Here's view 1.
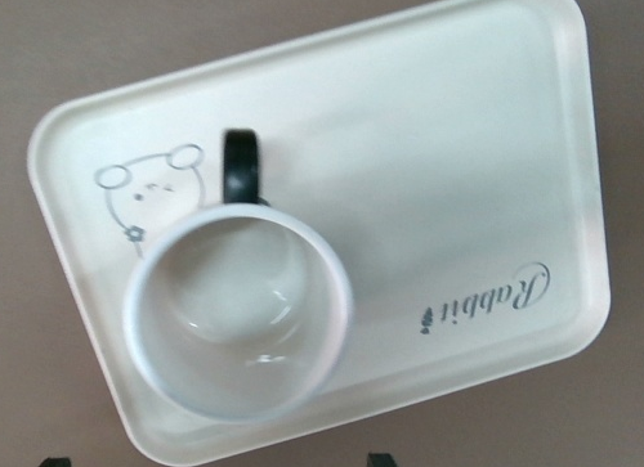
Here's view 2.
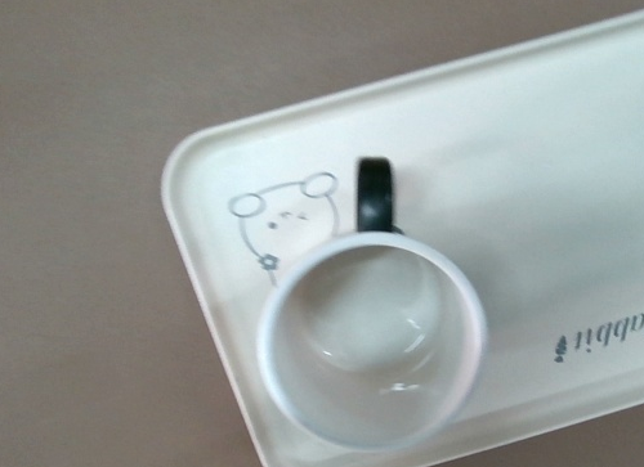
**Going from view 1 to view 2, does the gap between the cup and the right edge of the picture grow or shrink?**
shrink

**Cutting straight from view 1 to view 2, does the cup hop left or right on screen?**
right

